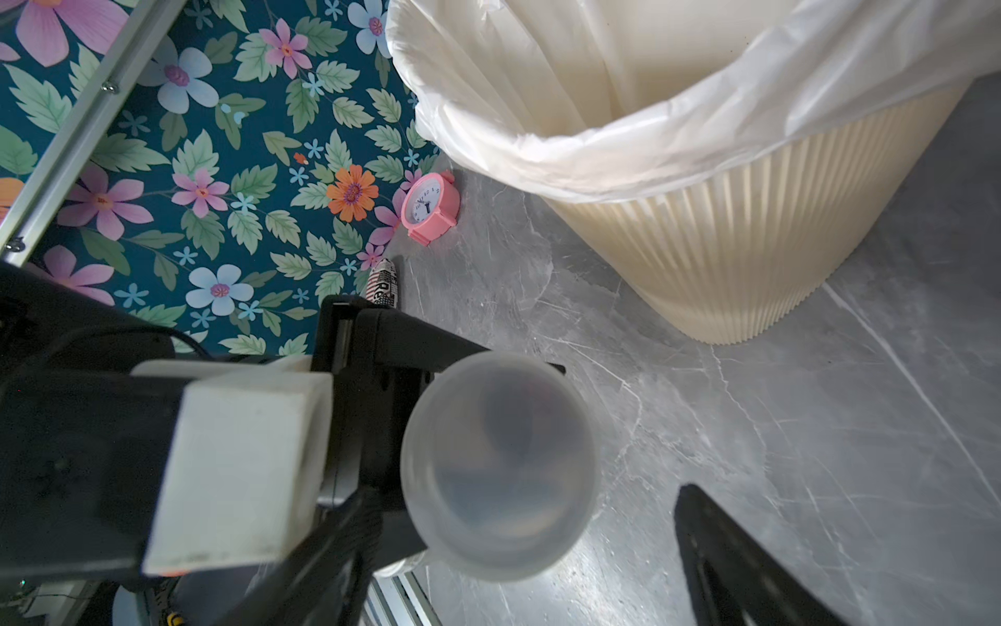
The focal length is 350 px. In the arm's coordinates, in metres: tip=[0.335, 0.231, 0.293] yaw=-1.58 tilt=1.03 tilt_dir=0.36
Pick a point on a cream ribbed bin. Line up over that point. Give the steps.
Cream ribbed bin: pixel (724, 249)
Where the gripper would land: (685, 498)
Error right in the picture: about 0.067 m
Error up in the picture: about 0.095 m
Picture right, in the arm's axes = (cos(yaw), sin(yaw)) = (cos(-1.58), sin(-1.58)) = (-0.009, -1.000)
Picture up, in the arm's axes = (-sin(yaw), cos(yaw)) = (1.000, -0.009)
Move = error right * picture right + error up * picture up = 0.067 * (-0.009, -1.000) + 0.095 * (1.000, -0.009) = (0.094, -0.068) m
Goal = tip + move = (0.335, 0.231) + (0.094, -0.068) = (0.429, 0.163) m
Length of the move = sqrt(0.094^2 + (-0.068)^2) = 0.116 m
Lined up already (within 0.02 m)? 0.116 >= 0.02, so no
